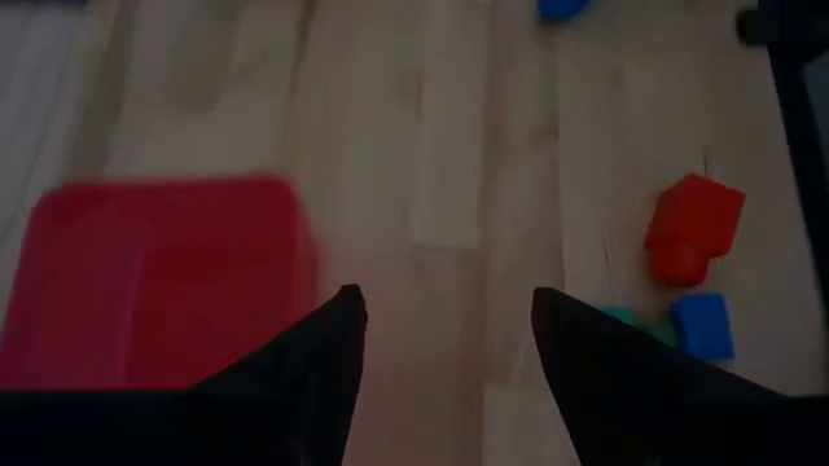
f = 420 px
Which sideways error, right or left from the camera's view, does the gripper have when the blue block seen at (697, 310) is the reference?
left
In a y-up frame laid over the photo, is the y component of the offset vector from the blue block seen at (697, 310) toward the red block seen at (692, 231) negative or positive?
positive
